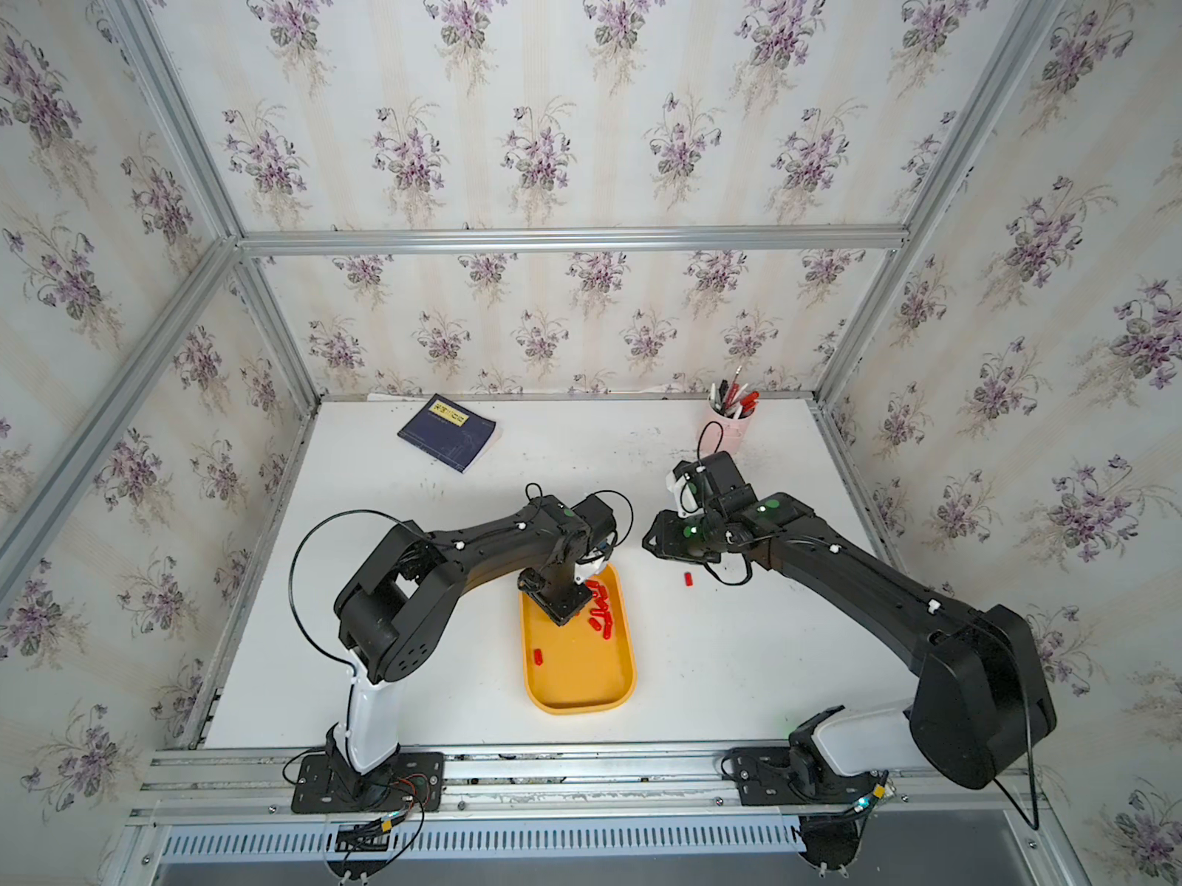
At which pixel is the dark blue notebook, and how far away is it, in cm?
(459, 436), 114.3 cm
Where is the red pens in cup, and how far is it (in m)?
(732, 398), 1.086 m
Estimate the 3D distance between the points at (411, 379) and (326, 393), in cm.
20.6
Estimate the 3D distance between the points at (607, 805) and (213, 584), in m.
0.731
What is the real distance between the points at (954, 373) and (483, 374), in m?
0.895
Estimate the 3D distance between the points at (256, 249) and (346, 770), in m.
0.849
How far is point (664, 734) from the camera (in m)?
0.790
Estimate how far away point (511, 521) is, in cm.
62.3
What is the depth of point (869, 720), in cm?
56.3
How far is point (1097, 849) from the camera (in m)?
0.678
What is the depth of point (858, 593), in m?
0.505
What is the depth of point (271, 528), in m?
1.061
